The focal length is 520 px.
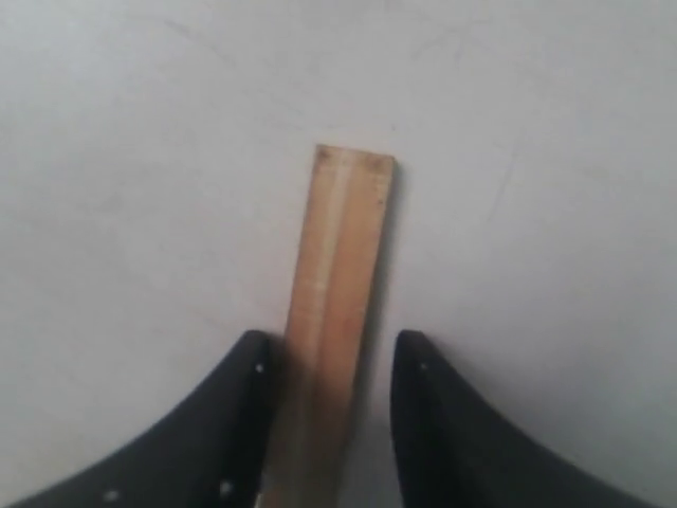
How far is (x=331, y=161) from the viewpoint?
0.365ft

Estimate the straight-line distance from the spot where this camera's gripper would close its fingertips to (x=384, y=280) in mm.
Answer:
24

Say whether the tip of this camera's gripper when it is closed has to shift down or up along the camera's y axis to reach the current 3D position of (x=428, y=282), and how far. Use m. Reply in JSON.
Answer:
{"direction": "up", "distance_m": 0.020}

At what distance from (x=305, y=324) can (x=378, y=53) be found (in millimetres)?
62

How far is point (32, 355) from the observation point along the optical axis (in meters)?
0.123

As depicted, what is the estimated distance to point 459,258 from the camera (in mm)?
122

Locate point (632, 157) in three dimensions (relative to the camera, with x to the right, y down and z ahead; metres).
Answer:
(0.068, -0.017, 0.121)

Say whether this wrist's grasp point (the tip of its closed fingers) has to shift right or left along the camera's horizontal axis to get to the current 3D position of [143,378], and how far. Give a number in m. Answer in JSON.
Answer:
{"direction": "left", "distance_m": 0.045}

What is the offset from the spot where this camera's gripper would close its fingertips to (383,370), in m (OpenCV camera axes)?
(0.012, 0.001, 0.004)

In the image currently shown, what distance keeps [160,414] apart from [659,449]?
0.121 metres

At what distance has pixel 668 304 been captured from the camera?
4.90 inches

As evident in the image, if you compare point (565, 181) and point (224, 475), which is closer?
point (224, 475)

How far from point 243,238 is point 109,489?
2.63 inches

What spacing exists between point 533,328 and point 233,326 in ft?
0.232

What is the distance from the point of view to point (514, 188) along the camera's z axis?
121 millimetres

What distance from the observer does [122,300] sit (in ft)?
0.399

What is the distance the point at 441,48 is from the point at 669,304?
0.264 ft

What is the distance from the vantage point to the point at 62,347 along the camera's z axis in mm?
123

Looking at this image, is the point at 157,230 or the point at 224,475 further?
the point at 157,230

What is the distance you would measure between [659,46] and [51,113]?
5.41 inches

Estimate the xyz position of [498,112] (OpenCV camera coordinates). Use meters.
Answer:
(0.037, -0.027, 0.119)

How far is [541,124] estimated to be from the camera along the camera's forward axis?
0.120 meters

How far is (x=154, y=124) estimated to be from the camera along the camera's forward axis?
0.118 m

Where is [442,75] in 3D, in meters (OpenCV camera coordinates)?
(0.024, -0.036, 0.118)
